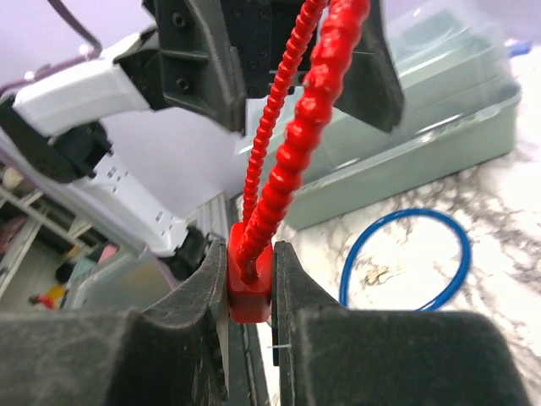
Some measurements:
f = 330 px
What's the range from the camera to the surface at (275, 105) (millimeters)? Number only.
118
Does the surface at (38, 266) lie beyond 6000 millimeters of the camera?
No.
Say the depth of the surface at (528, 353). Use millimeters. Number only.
350
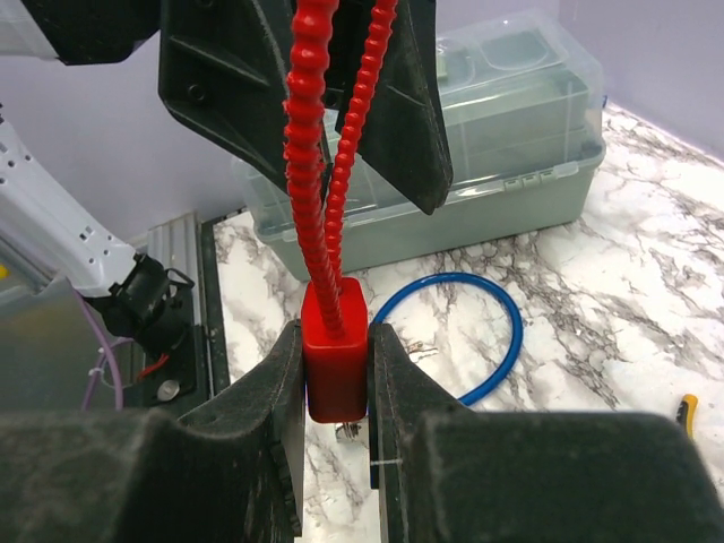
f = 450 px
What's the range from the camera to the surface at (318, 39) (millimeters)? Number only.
61
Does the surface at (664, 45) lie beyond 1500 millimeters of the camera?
No.
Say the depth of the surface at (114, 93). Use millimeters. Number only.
659
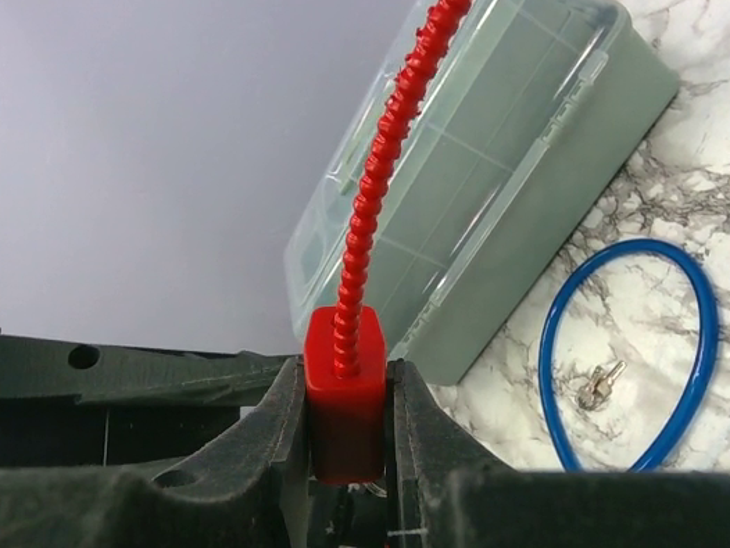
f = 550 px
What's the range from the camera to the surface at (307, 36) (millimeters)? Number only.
750
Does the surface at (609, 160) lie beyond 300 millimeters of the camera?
Yes.
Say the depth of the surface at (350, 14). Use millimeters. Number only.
759
